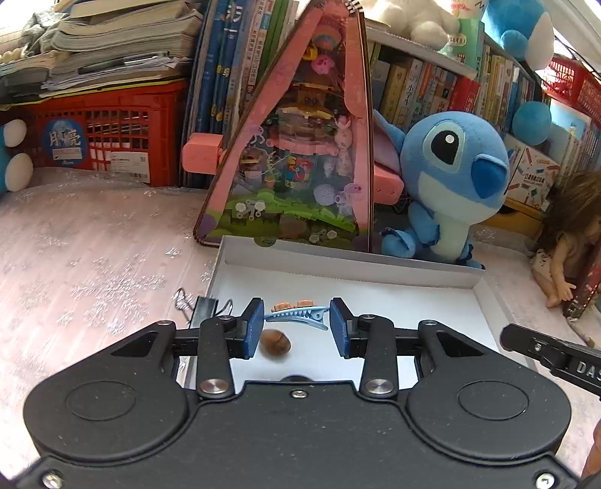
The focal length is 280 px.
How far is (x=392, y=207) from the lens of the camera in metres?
0.30

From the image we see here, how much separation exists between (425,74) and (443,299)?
28.2 cm

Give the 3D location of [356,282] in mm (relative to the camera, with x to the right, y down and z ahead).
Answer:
(57, 45, 270)

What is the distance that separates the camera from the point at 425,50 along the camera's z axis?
0.27m

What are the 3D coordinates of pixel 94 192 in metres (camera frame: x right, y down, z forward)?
(-0.258, -0.056, 0.282)

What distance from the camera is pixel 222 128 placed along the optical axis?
30.4 cm

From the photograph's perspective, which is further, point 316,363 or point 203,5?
point 203,5

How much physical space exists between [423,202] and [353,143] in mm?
109

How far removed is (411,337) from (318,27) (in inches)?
7.77

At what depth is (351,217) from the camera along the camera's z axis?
268 mm

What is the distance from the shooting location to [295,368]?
18.9cm

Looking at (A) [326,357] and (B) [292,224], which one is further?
(B) [292,224]

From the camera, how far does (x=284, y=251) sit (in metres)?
0.25

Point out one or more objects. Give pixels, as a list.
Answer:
- blue toothed hair clip (297, 315)

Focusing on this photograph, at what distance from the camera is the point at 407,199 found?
11.44 inches

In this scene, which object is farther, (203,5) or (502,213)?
(502,213)

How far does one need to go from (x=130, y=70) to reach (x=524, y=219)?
24.19 inches

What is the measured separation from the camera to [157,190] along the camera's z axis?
310 millimetres
